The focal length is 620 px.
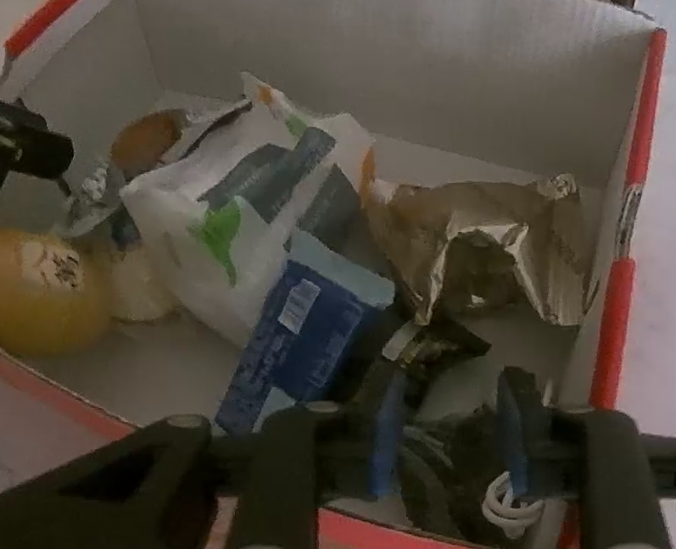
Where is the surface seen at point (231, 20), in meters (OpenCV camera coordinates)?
(-0.059, -0.129, 0.307)

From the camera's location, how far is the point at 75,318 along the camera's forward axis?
221mm

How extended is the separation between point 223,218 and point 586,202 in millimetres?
171

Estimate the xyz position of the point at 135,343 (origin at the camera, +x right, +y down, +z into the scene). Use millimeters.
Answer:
(-95, 32, 283)

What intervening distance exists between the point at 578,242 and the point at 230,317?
0.145 meters

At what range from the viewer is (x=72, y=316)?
0.219m

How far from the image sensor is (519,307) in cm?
25.7

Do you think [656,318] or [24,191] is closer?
[656,318]

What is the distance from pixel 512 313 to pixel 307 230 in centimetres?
9.2

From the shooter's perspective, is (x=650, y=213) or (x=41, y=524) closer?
(x=41, y=524)

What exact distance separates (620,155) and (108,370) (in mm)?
249

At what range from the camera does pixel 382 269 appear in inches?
10.22

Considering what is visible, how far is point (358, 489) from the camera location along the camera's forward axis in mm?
92

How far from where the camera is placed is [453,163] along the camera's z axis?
0.319 metres

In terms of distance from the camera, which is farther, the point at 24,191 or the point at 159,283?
the point at 24,191

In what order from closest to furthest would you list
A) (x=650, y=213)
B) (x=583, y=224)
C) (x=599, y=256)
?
(x=599, y=256) < (x=583, y=224) < (x=650, y=213)

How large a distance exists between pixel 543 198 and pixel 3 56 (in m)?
0.257

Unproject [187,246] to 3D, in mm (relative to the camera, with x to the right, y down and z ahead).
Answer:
(-56, -10, 229)

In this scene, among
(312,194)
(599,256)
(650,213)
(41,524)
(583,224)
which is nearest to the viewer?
(41,524)

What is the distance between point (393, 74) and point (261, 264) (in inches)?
4.80

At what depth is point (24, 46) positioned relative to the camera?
0.257 meters

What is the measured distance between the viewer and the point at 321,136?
247 mm

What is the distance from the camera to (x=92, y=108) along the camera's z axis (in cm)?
32.0
